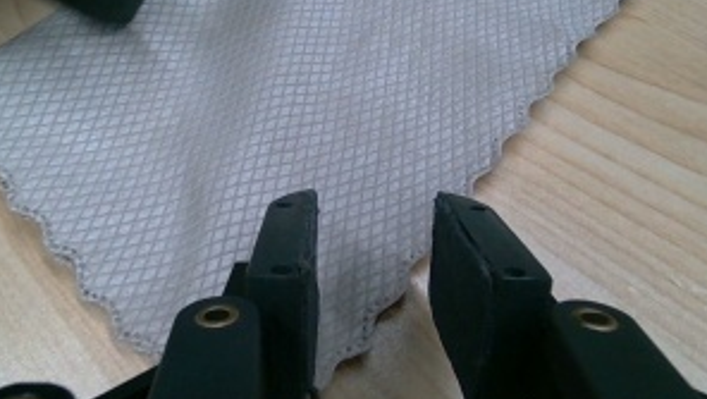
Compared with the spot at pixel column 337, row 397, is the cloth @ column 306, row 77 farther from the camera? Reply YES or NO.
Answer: YES
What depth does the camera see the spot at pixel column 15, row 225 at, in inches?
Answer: Depth: 4.7in.
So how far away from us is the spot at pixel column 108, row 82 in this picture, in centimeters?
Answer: About 13.2cm from the camera.
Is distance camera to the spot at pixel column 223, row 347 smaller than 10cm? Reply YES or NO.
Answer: YES
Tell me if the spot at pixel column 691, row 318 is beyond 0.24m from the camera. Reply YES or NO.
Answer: NO
